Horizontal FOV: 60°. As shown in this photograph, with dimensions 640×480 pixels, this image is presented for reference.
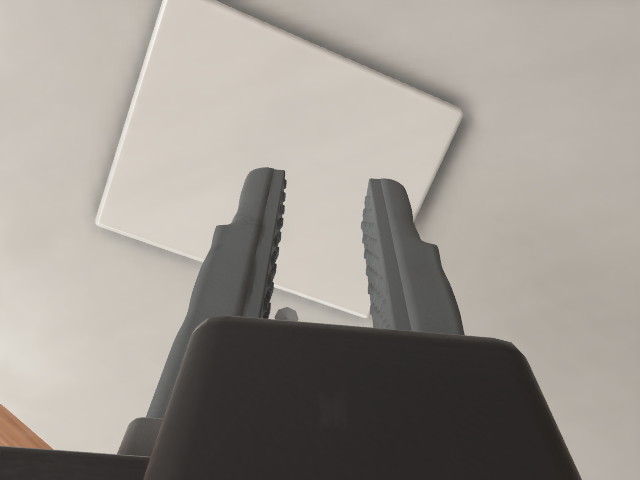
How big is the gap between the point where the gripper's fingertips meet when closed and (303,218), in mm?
109

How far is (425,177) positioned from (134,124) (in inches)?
5.62

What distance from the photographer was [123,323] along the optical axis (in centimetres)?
29.6

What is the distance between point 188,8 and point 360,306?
6.59 inches

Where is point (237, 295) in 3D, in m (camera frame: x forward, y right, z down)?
(0.106, -0.016, 0.011)

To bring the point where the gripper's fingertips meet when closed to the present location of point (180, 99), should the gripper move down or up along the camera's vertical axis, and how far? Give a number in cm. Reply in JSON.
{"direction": "up", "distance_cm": 5.2}

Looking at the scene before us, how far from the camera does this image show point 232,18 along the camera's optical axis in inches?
9.69

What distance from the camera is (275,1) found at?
0.26m

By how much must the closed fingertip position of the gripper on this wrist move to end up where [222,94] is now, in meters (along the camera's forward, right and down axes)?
(0.087, -0.047, -0.055)

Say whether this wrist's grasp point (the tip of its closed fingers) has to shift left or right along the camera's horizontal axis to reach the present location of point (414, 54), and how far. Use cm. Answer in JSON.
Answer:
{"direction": "right", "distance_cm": 4.5}

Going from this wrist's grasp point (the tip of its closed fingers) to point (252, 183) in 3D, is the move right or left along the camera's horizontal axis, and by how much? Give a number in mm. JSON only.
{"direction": "left", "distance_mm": 20}

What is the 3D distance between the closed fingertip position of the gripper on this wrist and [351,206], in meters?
0.11

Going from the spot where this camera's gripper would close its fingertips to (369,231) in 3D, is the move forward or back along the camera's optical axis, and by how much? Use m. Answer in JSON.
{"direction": "back", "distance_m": 0.020}

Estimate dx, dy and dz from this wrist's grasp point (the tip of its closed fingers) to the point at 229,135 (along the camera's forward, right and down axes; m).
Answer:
(0.093, -0.045, -0.037)

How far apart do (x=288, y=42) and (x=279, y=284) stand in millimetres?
119

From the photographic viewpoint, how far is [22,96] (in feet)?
0.85

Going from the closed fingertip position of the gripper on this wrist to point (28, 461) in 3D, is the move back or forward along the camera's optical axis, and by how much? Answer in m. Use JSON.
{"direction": "back", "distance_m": 0.108}

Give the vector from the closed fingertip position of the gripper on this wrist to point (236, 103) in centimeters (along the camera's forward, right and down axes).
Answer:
(8.9, -4.1, -5.1)

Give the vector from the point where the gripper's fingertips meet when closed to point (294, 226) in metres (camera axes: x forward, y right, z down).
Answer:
(0.109, -0.014, 0.006)

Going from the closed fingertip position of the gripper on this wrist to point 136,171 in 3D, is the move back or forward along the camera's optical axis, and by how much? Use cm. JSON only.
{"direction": "forward", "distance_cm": 9.5}
